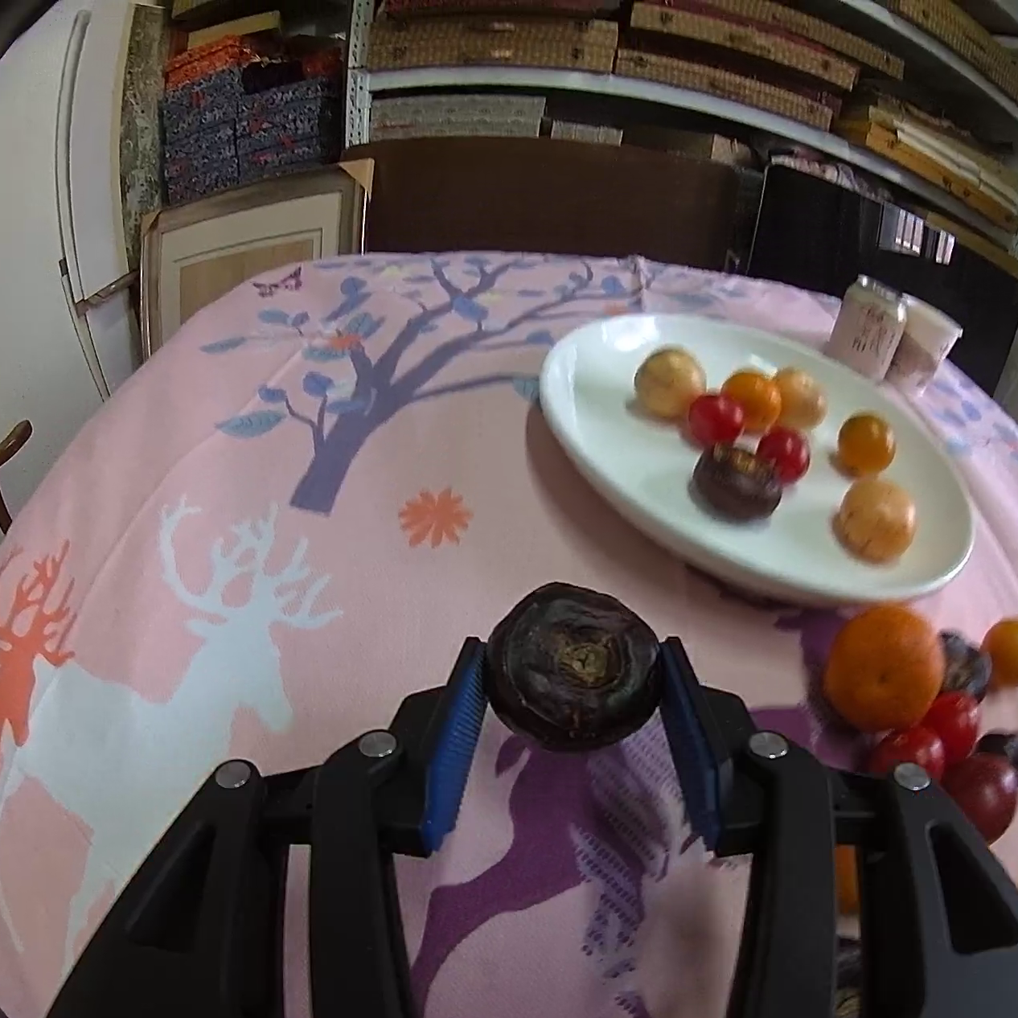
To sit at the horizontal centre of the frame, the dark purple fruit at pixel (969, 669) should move left.
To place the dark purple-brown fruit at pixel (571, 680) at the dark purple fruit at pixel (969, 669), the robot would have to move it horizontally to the right in the image.
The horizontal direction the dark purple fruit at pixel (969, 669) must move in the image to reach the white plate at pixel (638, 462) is left.
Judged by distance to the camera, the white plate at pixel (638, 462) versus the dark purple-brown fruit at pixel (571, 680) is farther.
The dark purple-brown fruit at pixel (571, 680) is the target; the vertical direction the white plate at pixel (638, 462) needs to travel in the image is down.
